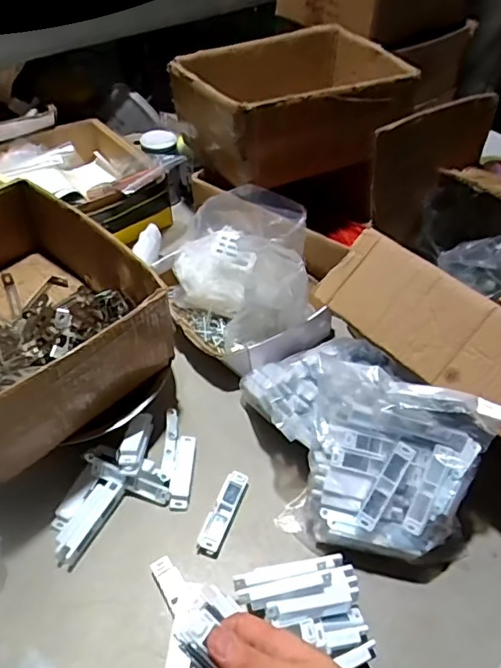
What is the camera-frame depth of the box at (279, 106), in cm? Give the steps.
Opposite edges: (180, 122), (419, 71)
Actual size parallel to the image plane ~ 40.2 cm
Apparent size = sqrt((419 - 180)**2 + (122 - 71)**2) = 244 px
Focal length ~ 530 px
Distance = focal length * actual size / apparent size = 530 * 40.2 / 244 = 87.3 cm
